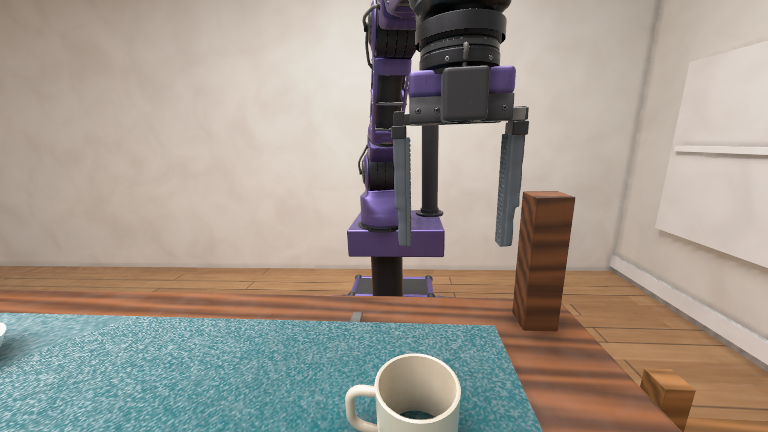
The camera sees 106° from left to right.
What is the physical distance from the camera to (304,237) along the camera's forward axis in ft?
8.54

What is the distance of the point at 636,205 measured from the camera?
215.5cm

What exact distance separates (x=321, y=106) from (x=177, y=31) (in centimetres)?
125.3

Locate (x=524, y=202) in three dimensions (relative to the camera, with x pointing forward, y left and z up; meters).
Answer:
(0.512, -0.249, 0.024)

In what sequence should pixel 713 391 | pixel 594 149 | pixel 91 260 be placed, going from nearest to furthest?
pixel 713 391 < pixel 594 149 < pixel 91 260

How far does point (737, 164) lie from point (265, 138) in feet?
9.62

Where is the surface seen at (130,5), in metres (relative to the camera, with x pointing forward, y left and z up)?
(2.242, 1.965, 1.632)

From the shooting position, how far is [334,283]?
2.37 m

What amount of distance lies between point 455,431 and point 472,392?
0.11 meters

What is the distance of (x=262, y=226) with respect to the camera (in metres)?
2.61

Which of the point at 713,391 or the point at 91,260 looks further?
the point at 91,260

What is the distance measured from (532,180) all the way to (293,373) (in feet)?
7.70

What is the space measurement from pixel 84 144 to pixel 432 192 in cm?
330.9

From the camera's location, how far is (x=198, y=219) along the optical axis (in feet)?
8.70

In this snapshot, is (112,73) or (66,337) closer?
(66,337)

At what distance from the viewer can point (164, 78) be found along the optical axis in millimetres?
2359

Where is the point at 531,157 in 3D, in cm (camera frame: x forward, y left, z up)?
(225.9, -115.2, 45.7)

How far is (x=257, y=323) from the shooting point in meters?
0.55

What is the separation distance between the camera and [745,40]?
1.45m

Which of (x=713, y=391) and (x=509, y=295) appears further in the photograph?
(x=509, y=295)

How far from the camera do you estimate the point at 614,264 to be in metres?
2.36

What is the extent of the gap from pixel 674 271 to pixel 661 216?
357 mm

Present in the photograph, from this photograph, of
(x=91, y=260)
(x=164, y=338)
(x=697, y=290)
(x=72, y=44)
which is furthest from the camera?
(x=91, y=260)
